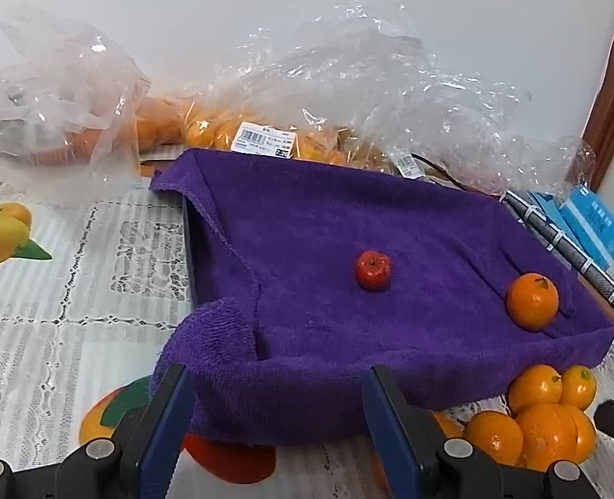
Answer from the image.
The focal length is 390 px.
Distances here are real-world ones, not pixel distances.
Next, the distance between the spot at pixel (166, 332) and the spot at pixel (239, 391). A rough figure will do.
approximately 7 cm
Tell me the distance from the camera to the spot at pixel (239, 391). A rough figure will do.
approximately 13 cm
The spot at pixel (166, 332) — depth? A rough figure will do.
approximately 18 cm
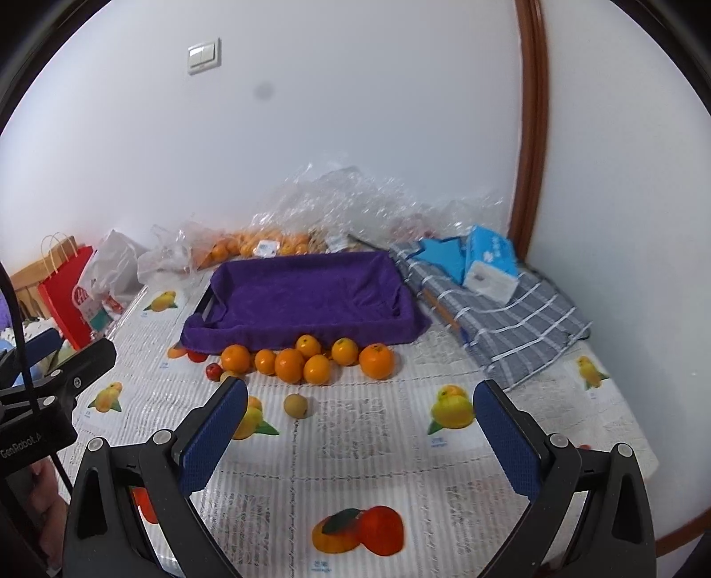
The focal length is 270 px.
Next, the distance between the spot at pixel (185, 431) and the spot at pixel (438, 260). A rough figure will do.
approximately 47 cm
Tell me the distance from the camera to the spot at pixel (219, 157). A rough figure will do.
approximately 53 cm
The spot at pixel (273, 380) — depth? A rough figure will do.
approximately 32 cm
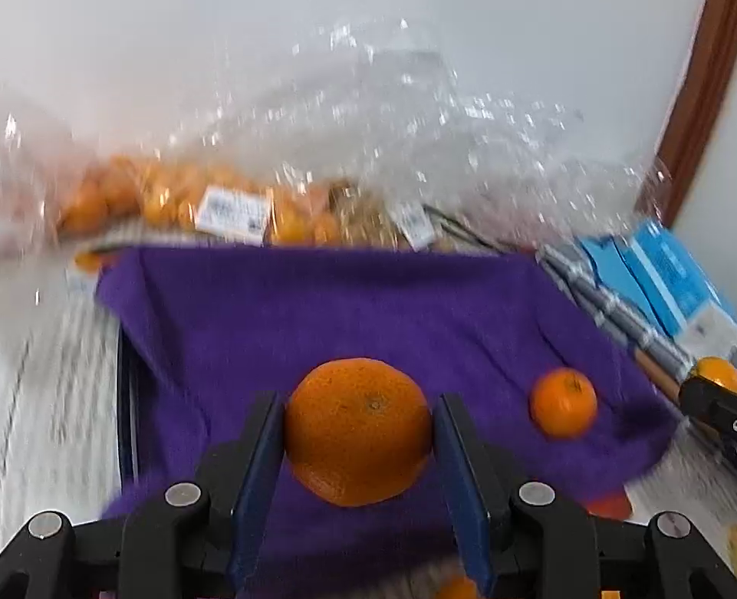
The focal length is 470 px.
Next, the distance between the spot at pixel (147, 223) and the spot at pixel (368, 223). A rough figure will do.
approximately 19 cm
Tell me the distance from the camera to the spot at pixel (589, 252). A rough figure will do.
approximately 42 cm
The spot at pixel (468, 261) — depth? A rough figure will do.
approximately 38 cm
